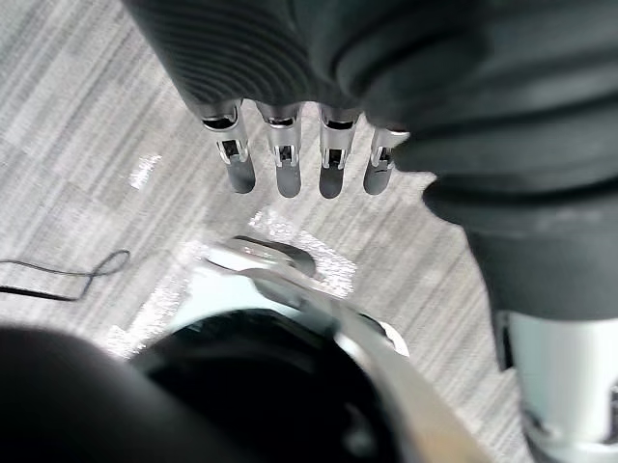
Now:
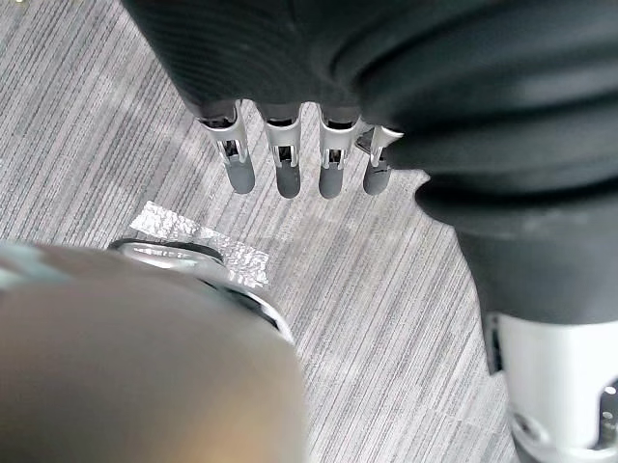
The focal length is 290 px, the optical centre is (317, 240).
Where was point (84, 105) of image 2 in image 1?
hidden
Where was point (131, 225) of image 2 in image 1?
[249, 223]
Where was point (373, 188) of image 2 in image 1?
on the gripper
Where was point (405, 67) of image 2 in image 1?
on the gripper
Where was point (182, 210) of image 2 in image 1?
[288, 216]
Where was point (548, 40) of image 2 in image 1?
on the gripper
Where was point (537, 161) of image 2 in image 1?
on the gripper
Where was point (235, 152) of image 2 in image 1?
on the gripper
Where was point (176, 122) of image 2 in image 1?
hidden
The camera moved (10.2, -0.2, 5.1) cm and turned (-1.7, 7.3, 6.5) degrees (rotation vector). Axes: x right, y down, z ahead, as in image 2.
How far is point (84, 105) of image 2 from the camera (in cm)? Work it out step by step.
In image 1: hidden, so can't triangulate
Estimated depth ~ 45.8 cm
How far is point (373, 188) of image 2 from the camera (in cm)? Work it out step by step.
In image 1: it moves with the camera, so can't triangulate
Estimated depth ~ 15.8 cm
